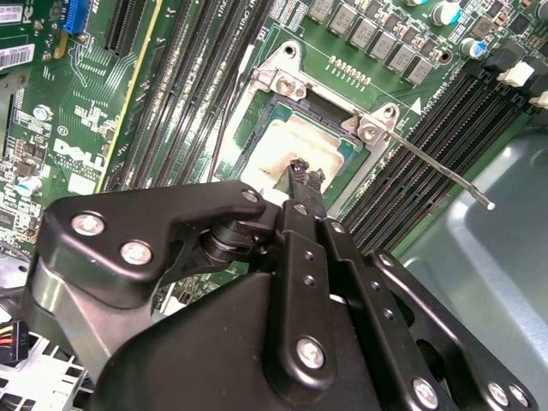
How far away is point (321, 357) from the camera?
0.211 ft

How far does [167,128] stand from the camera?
0.167 m

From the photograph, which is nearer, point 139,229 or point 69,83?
point 139,229

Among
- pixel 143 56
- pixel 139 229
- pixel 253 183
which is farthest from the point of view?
pixel 253 183

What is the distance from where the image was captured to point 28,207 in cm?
19.5

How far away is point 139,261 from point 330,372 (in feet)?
0.141

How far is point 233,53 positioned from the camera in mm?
150

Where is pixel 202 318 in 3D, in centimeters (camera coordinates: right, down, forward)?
(-1.4, 2.3, 6.7)

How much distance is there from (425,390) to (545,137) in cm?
15.0

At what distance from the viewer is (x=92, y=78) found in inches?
6.19

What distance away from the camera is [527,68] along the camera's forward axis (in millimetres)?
136

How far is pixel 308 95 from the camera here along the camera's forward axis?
0.158m

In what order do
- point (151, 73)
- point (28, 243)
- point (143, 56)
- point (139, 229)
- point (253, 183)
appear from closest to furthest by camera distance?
point (139, 229), point (143, 56), point (151, 73), point (253, 183), point (28, 243)

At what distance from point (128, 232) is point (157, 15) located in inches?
3.24

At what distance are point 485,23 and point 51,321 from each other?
185 mm

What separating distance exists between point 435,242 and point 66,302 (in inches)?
7.13

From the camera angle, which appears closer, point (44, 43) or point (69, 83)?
point (44, 43)

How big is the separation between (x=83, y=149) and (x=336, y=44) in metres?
0.136

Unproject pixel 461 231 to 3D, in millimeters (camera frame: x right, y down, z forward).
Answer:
(101, 15, 179)

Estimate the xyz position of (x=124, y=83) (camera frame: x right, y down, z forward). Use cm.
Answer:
(-7.0, -5.6, 15.9)

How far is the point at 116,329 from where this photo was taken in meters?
0.064

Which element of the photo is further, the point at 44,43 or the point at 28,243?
the point at 28,243

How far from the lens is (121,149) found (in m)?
0.153
